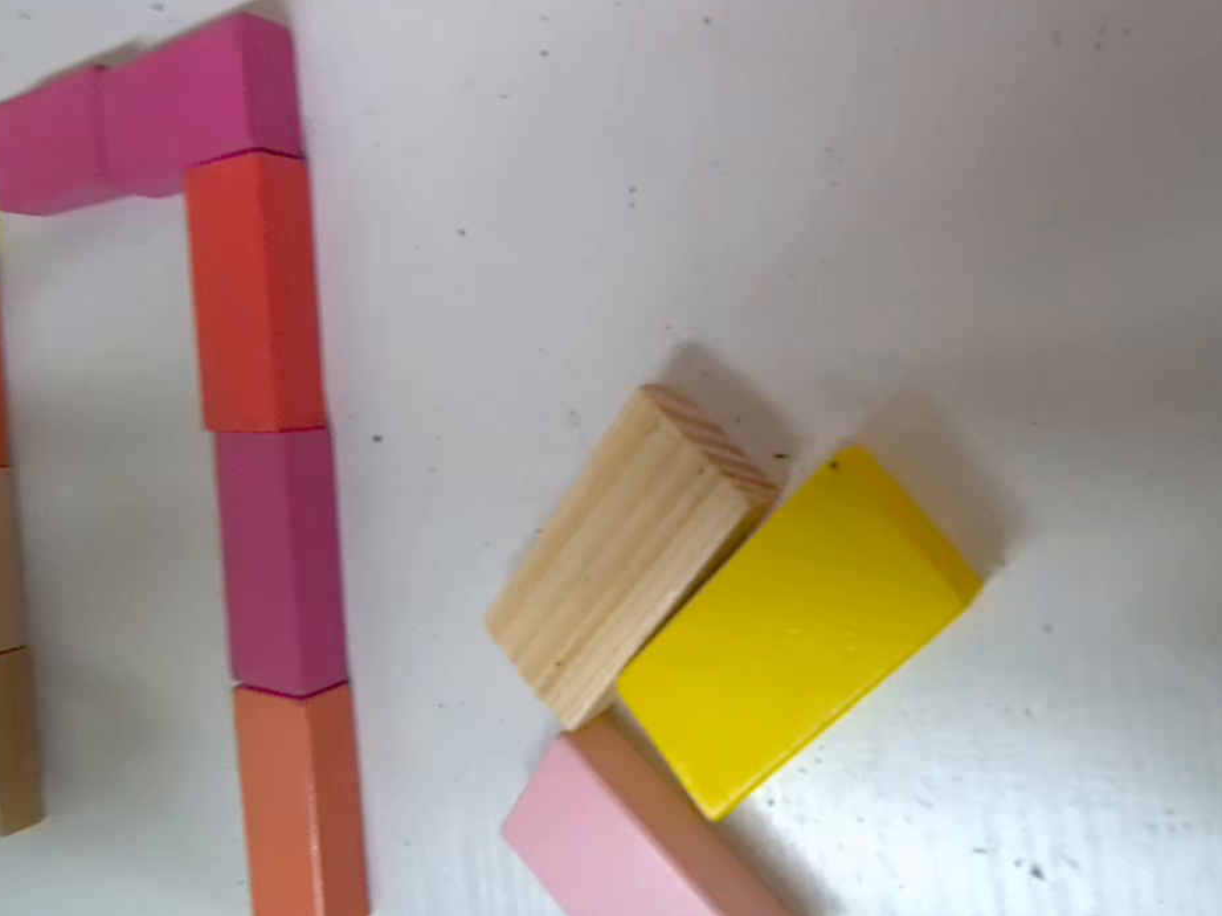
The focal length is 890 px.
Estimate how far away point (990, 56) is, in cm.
13.6
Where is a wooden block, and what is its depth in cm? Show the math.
Position in the image: (667, 498)
Opposite edges: (520, 670), (718, 430)
Size in the image = √((718 - 520)² + (670 - 430)²) = 311 px
Real size ≈ 6.0 cm
Distance = focal length × real size / size in the image = 890 × 6.0 / 311 = 17.2 cm
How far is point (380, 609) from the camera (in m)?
0.214
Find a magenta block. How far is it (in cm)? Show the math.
Position in the image: (200, 101)
Opposite edges: (180, 39), (216, 159)
Size in the image = √((216 - 180)² + (159 - 39)²) = 125 px
Real size ≈ 2.9 cm
Distance = focal length × real size / size in the image = 890 × 2.9 / 125 = 20.6 cm
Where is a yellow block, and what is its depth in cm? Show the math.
Position in the image: (836, 592)
Opposite edges: (655, 743), (920, 514)
Size in the image = √((920 - 655)² + (743 - 514)²) = 350 px
Real size ≈ 6.1 cm
Distance = focal length × real size / size in the image = 890 × 6.1 / 350 = 15.5 cm
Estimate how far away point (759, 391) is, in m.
0.161
